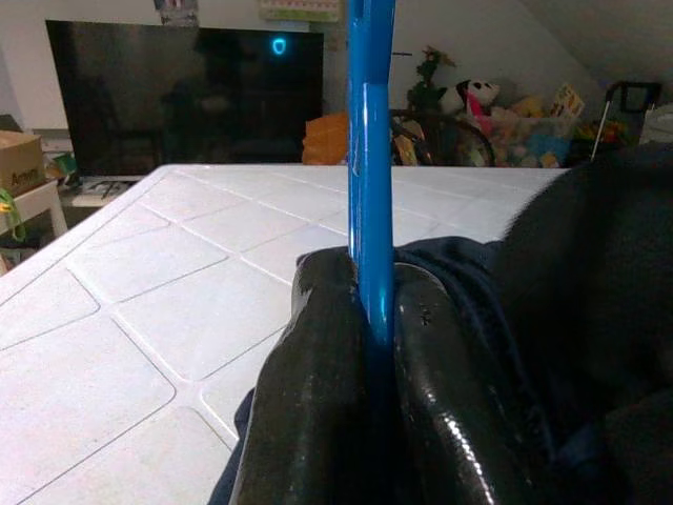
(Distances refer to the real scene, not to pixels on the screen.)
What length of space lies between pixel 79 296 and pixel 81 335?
60 millimetres

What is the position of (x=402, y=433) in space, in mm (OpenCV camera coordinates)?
(10, 29, 70)

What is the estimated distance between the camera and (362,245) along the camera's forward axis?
0.082m

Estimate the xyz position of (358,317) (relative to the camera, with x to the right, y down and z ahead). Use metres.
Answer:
(0.003, 0.011, 0.072)

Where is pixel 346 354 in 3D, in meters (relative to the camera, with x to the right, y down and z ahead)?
(0.001, 0.015, 0.064)

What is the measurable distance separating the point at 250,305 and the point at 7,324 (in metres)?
0.166

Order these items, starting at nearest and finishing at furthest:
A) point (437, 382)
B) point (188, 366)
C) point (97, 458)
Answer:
point (437, 382) < point (97, 458) < point (188, 366)

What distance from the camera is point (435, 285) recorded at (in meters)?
0.080

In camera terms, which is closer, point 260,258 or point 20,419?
point 20,419

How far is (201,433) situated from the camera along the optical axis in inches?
8.50

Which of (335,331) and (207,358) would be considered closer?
(335,331)

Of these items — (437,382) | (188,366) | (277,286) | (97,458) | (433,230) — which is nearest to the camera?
(437,382)

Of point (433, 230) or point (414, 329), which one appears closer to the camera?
point (414, 329)

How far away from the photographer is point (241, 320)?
1.037ft

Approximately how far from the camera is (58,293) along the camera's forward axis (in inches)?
13.34

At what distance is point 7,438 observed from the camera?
0.209 m

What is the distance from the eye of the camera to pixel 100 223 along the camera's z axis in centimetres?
49.1

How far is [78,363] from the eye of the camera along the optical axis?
26.3 centimetres

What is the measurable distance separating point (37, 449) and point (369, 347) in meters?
0.211

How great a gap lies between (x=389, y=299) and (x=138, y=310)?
0.296 metres

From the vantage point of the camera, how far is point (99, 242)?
0.438 metres

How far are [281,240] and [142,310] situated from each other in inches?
6.91
